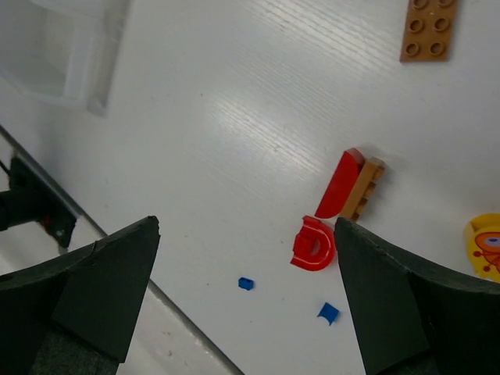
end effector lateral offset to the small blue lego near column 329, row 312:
8.0 cm right
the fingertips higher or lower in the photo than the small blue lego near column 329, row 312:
higher
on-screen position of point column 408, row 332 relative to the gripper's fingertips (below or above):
below
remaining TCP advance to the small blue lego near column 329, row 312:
2.1 cm
